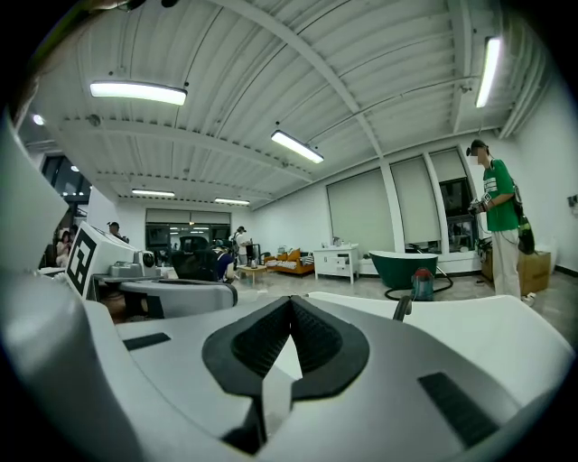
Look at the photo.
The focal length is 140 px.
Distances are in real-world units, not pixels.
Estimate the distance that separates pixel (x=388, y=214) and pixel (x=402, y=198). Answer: 0.47 m
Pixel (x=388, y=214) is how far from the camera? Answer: 2.79 m
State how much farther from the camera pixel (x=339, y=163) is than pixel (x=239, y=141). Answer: 1.05 m
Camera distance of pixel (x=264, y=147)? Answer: 2.52 m
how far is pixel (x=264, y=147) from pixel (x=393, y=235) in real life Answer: 3.42 m
